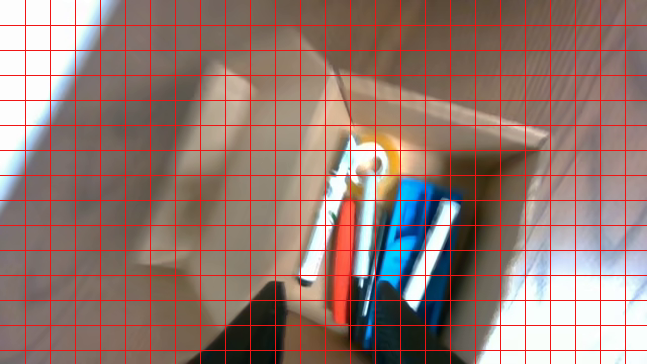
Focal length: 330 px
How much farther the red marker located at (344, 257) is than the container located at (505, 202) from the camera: 5.2 centimetres.
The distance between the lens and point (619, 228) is 26.3 centimetres.
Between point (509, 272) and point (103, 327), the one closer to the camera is point (509, 272).
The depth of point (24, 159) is 36.7 centimetres.
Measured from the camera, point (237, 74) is 30.8 centimetres away.
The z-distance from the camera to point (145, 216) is 33.2 centimetres.
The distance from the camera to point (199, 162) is 30.3 centimetres.
